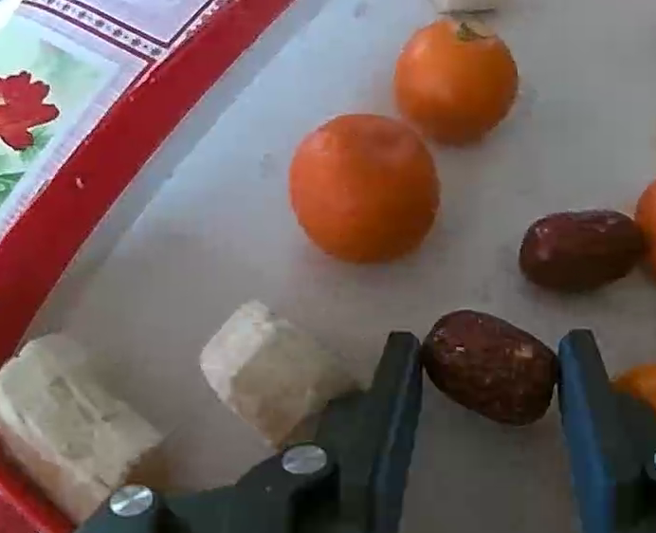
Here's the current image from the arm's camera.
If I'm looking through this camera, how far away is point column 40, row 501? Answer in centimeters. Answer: Around 10.1cm.
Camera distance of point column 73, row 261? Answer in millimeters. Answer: Looks like 142mm.
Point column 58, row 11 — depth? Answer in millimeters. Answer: Somewhere near 189mm.
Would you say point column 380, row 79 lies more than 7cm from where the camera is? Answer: yes
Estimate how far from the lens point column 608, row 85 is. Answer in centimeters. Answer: I'd say 17.4cm.
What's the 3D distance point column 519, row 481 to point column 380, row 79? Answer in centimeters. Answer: Roughly 12.5cm.
